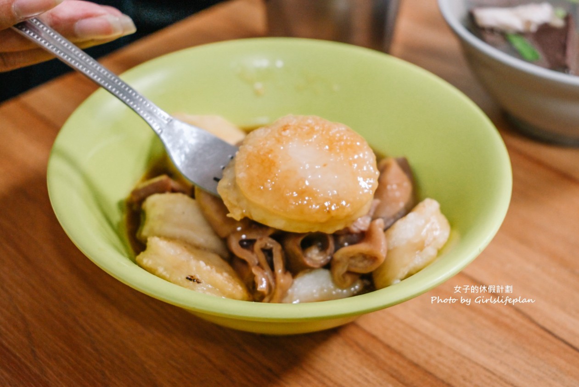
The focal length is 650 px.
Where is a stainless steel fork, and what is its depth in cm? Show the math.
Position in the image: (169, 129)
Edge pixels: (23, 21), (221, 173)
Size in the image = sqrt((221 - 23)^2 + (173 - 21)^2) = 250 px
True size: about 8.6 cm
Distance from the camera = focal length * true size / size in the image = 650 * 8.6 / 250 = 22.4 cm
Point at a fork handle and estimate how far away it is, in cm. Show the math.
Position in the image: (92, 71)
Edge pixels: (20, 22), (165, 122)
Size in the image = sqrt((165 - 20)^2 + (122 - 22)^2) = 176 px
True size: about 5.8 cm
Distance from the camera = focal length * true size / size in the image = 650 * 5.8 / 176 = 21.4 cm
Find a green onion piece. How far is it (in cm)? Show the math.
Position in the image: (523, 47)
Edge pixels: (507, 33), (538, 59)
Size in the image = sqrt((538 - 507)^2 + (59 - 33)^2) = 40 px
True size: about 1.7 cm
Distance from the camera = focal length * true size / size in the image = 650 * 1.7 / 40 = 27.6 cm
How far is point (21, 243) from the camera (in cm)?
22.9
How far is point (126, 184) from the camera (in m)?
0.236
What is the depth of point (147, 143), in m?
0.245
